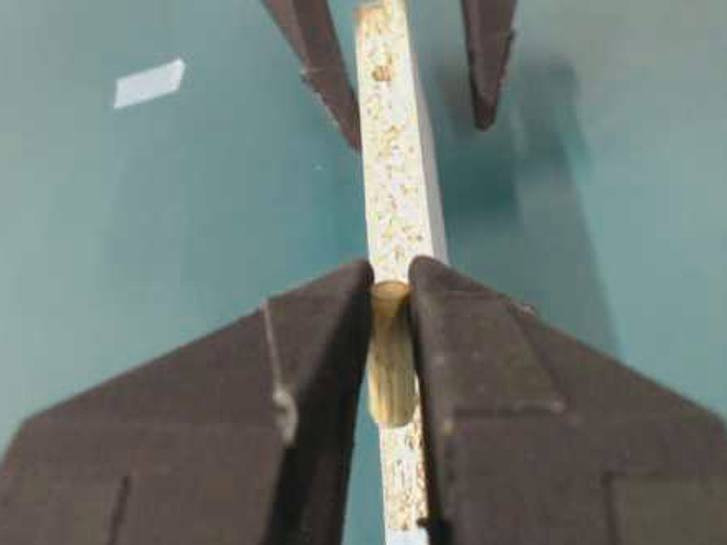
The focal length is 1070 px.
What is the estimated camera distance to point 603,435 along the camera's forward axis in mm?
86

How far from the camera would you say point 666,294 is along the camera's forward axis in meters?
0.30

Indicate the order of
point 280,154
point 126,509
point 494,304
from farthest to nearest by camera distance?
point 280,154 > point 494,304 > point 126,509

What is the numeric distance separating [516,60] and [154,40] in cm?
15.8

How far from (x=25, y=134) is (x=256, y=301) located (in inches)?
5.86

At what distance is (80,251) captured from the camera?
0.37 meters

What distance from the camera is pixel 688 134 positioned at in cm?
34.3

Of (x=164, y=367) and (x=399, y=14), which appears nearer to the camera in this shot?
(x=164, y=367)

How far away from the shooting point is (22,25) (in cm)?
48.5

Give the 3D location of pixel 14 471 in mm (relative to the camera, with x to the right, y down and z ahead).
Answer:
(-27, 15, 84)

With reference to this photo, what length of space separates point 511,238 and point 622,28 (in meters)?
0.11

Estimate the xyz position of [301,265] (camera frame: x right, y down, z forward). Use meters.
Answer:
(-0.020, -0.002, 0.343)

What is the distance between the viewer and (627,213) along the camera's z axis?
32.6 centimetres

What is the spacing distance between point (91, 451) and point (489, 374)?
37 mm

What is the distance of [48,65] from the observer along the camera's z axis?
0.46 m

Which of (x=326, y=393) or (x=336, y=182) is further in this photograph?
(x=336, y=182)

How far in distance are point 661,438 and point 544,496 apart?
0.041 feet

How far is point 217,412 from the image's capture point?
0.10m

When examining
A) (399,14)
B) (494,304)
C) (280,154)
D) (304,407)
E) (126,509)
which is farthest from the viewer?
(280,154)

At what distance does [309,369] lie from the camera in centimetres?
10.9

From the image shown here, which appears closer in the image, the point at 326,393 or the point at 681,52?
the point at 326,393

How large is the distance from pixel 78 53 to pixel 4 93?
1.36 inches

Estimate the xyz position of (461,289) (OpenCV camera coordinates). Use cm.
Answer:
(1.2, 0.2, 13.4)
